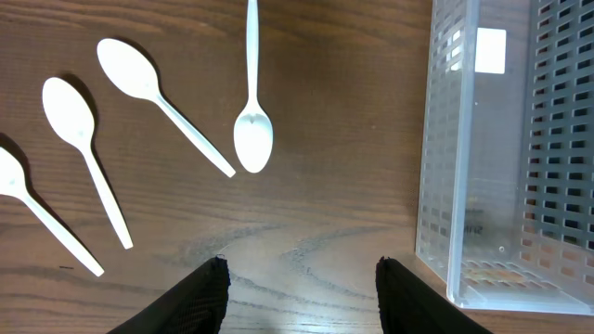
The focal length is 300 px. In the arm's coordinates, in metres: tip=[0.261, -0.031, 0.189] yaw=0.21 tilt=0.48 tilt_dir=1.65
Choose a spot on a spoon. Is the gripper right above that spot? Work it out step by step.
Spoon: pixel (131, 72)
Going straight down, the gripper lands at: (284, 206)
Error right in the picture ≈ -0.145 m
Error up in the picture ≈ 0.126 m
Picture right, in the arm's axes = (cos(yaw), sin(yaw)) = (cos(0.21), sin(0.21)) = (0.978, 0.208)
Picture up, in the arm's axes = (-sin(yaw), cos(yaw)) = (-0.208, 0.978)
Move = error right × picture right + error up × picture up = -0.145 × (0.978, 0.208) + 0.126 × (-0.208, 0.978) = (-0.168, 0.093) m
Target = tip + move = (0.261, -0.031) + (-0.168, 0.093) = (0.093, 0.062) m
Distance to move = √((-0.168)² + 0.093²) = 0.192 m
Lined up (within 0.02 m)? 0.192 ≥ 0.02, so no
